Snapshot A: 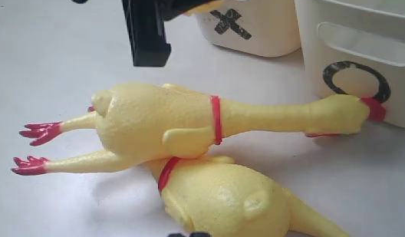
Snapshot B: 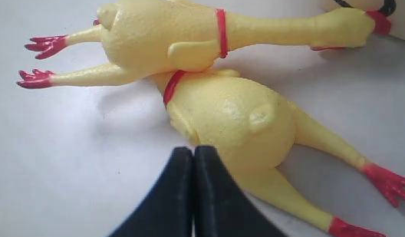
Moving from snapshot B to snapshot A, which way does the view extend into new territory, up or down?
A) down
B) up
B)
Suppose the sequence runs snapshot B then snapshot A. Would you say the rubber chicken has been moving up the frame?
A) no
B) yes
A)
